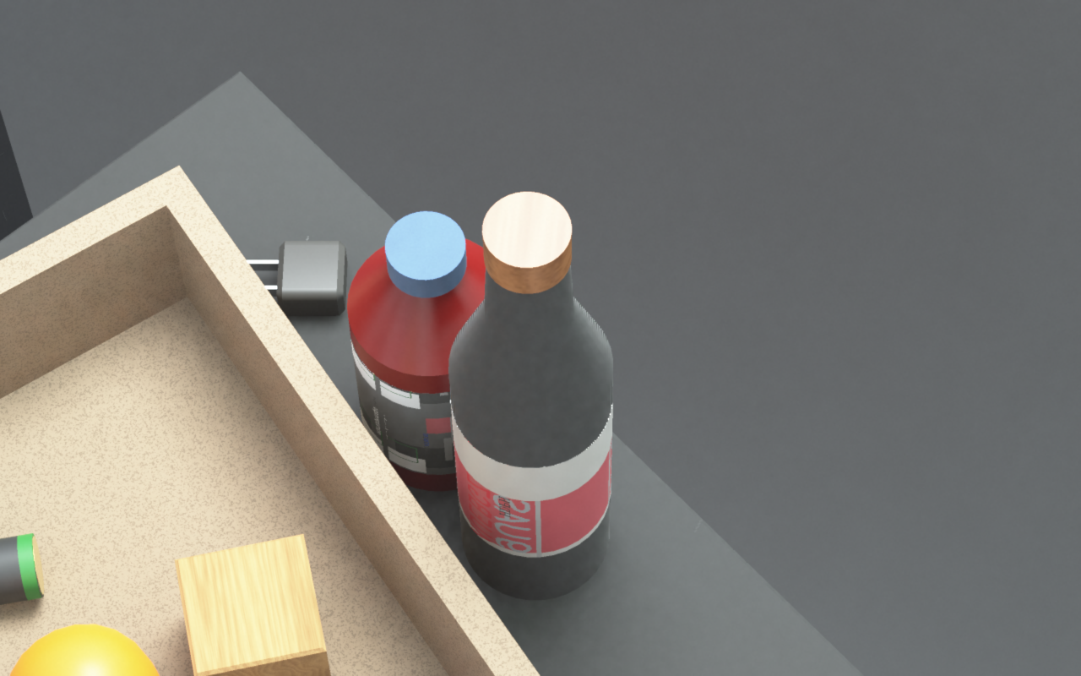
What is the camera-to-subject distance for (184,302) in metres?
1.22

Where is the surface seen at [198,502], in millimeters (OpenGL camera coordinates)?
(-139, -67, -1172)

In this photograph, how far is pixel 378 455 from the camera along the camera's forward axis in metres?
1.10

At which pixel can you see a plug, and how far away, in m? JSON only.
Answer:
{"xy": [308, 277], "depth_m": 1.206}

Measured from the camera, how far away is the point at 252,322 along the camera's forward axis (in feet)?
3.71

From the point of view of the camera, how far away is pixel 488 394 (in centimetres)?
102.5

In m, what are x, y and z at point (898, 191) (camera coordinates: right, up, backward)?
(0.265, 0.109, -2.137)

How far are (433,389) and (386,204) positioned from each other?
3.420ft

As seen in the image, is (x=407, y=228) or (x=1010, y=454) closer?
(x=407, y=228)

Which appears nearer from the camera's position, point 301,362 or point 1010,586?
point 301,362

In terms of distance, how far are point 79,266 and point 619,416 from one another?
3.034 ft

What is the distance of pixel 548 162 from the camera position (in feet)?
7.06

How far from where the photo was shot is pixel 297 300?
120.5 centimetres

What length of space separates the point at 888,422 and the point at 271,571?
3.289 feet

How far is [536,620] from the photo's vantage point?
1148 millimetres

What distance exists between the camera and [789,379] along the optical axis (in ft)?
6.75

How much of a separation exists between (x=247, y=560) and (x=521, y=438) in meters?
0.14

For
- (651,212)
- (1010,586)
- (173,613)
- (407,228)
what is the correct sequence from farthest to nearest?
(651,212), (1010,586), (173,613), (407,228)
